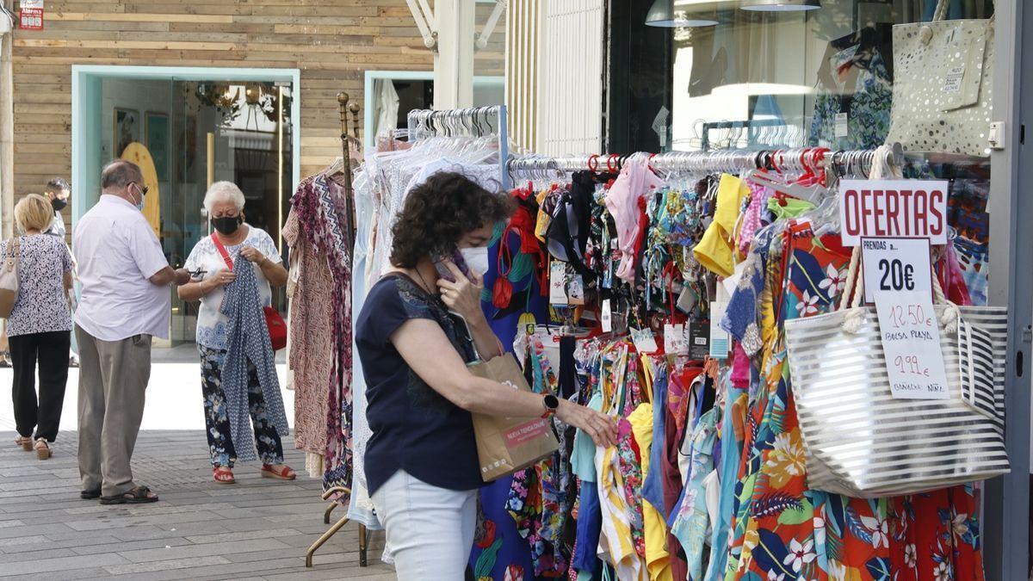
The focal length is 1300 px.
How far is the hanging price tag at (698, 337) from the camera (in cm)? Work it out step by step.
Opposite edges: (699, 319), (698, 360)
Actual size ~ 13.5 cm
Size in pixels = sqrt((699 - 698)**2 + (360 - 319)**2) = 41 px
Distance from the camera = focal length * actual size / size in pixels = 1300 * 13.5 / 41 = 428.0 cm
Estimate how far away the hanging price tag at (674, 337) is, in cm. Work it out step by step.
Opposite edges: (676, 323), (676, 354)
Actual size ~ 10.3 cm
Size in pixels = 354 - 323 = 31 px
Distance from the camera = focal length * actual size / size in pixels = 1300 * 10.3 / 31 = 431.9 cm
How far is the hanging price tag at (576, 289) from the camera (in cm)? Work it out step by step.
Opposite edges: (574, 273), (577, 305)
Actual size ~ 12.0 cm
Size in pixels = sqrt((577 - 574)**2 + (305 - 273)**2) = 32 px
Distance from the camera = focal length * actual size / size in pixels = 1300 * 12.0 / 32 = 487.5 cm
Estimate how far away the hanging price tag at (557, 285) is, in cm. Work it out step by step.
Opposite edges: (558, 260), (558, 305)
Actual size ~ 16.7 cm
Size in pixels = 305 - 260 = 45 px
Distance from the camera = focal length * actual size / size in pixels = 1300 * 16.7 / 45 = 482.4 cm
